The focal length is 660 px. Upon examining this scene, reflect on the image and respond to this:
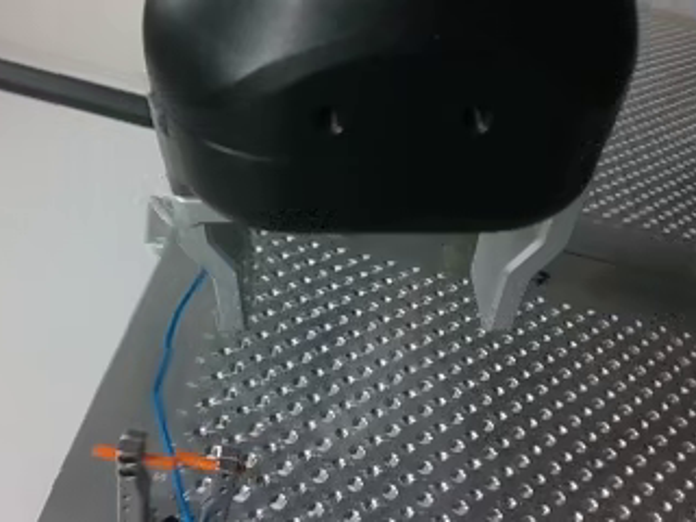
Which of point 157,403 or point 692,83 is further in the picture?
point 692,83

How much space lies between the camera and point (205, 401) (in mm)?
380

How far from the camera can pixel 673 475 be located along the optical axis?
423 mm

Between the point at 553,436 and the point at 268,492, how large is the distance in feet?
0.619

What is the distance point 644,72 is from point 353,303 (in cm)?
65.6

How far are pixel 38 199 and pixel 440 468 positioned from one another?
35.8cm

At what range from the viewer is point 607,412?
44.9cm

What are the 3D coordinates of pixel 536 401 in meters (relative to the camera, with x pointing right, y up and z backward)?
(0.124, -0.093, -0.441)

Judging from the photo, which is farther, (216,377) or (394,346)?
(394,346)

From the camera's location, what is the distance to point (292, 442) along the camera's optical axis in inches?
14.83

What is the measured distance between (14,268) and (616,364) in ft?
1.401

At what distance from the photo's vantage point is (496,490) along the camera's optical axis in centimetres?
38.3

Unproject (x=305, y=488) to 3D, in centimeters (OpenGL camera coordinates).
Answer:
(-2.3, -12.3, -35.5)

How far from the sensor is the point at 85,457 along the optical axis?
1.107ft

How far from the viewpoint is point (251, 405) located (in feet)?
1.260

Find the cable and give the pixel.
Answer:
[159, 383]

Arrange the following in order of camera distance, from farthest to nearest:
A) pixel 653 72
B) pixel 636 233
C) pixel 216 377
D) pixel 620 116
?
pixel 653 72
pixel 620 116
pixel 636 233
pixel 216 377

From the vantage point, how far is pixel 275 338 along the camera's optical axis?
1.396ft
